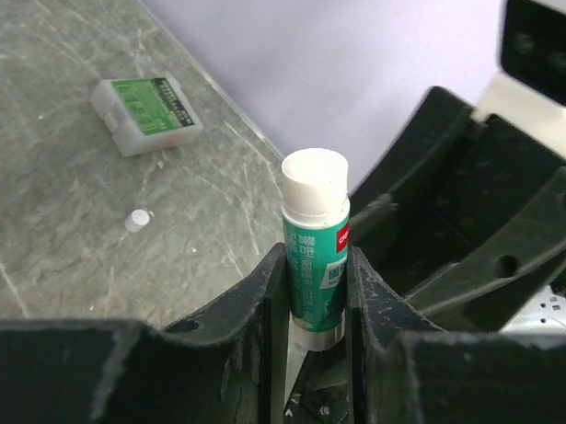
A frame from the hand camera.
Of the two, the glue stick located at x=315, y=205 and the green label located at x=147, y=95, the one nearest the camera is the glue stick.
